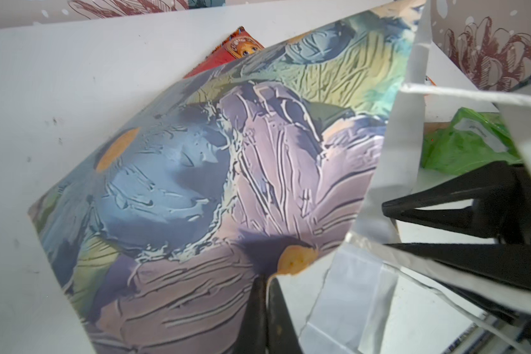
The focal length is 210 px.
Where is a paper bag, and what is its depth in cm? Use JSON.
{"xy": [225, 164], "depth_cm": 10.8}
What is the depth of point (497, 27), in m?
0.519
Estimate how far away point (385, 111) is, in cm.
9.2
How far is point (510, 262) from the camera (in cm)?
11.2
